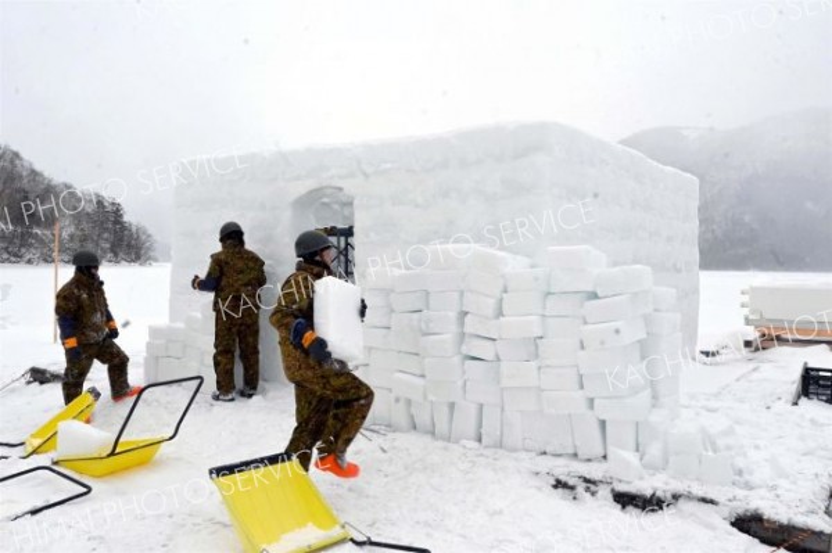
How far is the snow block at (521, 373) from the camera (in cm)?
432.8
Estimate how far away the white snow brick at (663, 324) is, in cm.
437.9
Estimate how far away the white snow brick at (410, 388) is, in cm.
485.5
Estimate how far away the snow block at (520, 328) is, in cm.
430.9
